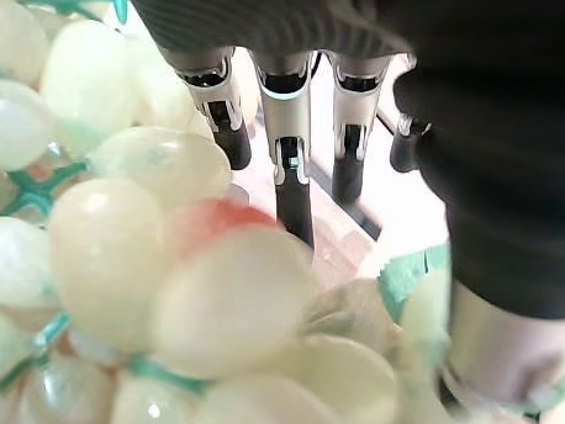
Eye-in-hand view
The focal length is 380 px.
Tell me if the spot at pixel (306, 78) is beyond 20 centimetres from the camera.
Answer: no
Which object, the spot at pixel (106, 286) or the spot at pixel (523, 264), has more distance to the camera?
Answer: the spot at pixel (106, 286)
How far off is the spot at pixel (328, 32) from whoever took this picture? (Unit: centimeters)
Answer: ~7.9 centimetres
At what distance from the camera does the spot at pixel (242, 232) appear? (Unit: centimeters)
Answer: ~11.2 centimetres
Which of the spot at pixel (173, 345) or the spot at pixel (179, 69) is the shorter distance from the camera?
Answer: the spot at pixel (173, 345)
